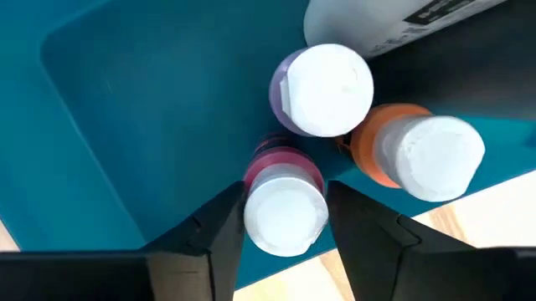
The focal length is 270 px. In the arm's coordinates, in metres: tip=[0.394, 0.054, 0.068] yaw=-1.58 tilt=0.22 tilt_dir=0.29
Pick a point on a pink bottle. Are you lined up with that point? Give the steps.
Pink bottle: at (280, 163)
Spot straight below the gripper: (292, 195)
Error right in the picture ~ -0.004 m
Error up in the picture ~ 0.015 m
Picture right, in the arm's axes = (cos(yaw), sin(yaw)) = (cos(-1.58), sin(-1.58)) = (-0.009, -1.000)
Picture up, in the arm's axes = (-sin(yaw), cos(yaw)) = (1.000, -0.009)
Move = error right * picture right + error up * picture up = -0.004 * (-0.009, -1.000) + 0.015 * (1.000, -0.009) = (0.015, 0.004) m
Goal = tip + move = (0.394, 0.054) + (0.015, 0.004) = (0.409, 0.058) m
Distance to move = sqrt(0.015**2 + 0.004**2) = 0.016 m
Lined up (within 0.02 m)? 0.016 < 0.02, so yes
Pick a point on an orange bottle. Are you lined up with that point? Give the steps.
Orange bottle: at (431, 159)
Spot straight below the gripper: (292, 195)
Error right in the picture ~ 0.040 m
Error up in the picture ~ 0.020 m
Picture right, in the arm's axes = (cos(yaw), sin(yaw)) = (cos(-1.58), sin(-1.58)) = (-0.009, -1.000)
Picture up, in the arm's axes = (-sin(yaw), cos(yaw)) = (1.000, -0.009)
Move = error right * picture right + error up * picture up = 0.040 * (-0.009, -1.000) + 0.020 * (1.000, -0.009) = (0.020, -0.040) m
Goal = tip + move = (0.394, 0.054) + (0.020, -0.040) = (0.414, 0.014) m
Distance to move = sqrt(0.020**2 + (-0.040)**2) = 0.045 m
Lined up (within 0.02 m)? 0.045 >= 0.02, so no
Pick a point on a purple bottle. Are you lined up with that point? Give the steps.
Purple bottle: at (322, 87)
Spot straight below the gripper: (292, 195)
Error right in the picture ~ 0.008 m
Error up in the picture ~ 0.041 m
Picture right, in the arm's axes = (cos(yaw), sin(yaw)) = (cos(-1.58), sin(-1.58)) = (-0.009, -1.000)
Picture up, in the arm's axes = (-sin(yaw), cos(yaw)) = (1.000, -0.009)
Move = error right * picture right + error up * picture up = 0.008 * (-0.009, -1.000) + 0.041 * (1.000, -0.009) = (0.041, -0.008) m
Goal = tip + move = (0.394, 0.054) + (0.041, -0.008) = (0.435, 0.046) m
Distance to move = sqrt(0.041**2 + (-0.008)**2) = 0.042 m
Lined up (within 0.02 m)? 0.042 >= 0.02, so no
